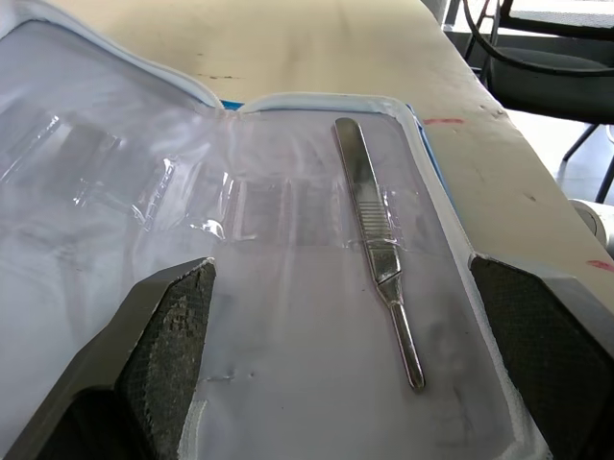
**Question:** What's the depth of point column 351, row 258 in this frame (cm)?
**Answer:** I'd estimate 10.9 centimetres.

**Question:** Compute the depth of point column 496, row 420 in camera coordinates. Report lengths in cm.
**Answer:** Estimated at 7.7 centimetres.

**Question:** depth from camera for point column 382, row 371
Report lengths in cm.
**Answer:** Roughly 8.6 centimetres.

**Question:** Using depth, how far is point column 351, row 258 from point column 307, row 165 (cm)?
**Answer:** Approximately 4.6 centimetres.

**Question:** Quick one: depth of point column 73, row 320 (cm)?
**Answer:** Approximately 9.0 centimetres.

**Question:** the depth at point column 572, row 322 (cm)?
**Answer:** I'd estimate 6.2 centimetres.

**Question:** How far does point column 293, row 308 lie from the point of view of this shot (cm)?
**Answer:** The depth is 9.7 centimetres.

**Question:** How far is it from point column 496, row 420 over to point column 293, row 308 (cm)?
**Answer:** 5.1 centimetres or so.

